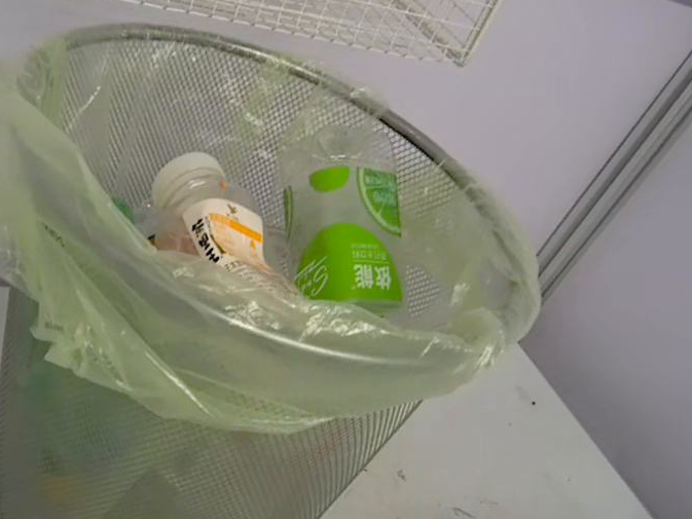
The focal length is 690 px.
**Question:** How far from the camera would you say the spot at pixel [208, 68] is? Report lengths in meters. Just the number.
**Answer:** 0.443

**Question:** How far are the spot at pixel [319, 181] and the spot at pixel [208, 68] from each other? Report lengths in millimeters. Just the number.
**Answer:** 106

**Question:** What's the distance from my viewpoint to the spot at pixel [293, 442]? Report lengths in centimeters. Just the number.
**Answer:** 29.7

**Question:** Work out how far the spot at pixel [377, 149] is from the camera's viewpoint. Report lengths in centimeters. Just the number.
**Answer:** 45.7

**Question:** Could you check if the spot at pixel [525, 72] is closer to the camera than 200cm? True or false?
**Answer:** true

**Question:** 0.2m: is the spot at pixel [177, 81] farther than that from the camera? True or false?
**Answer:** true

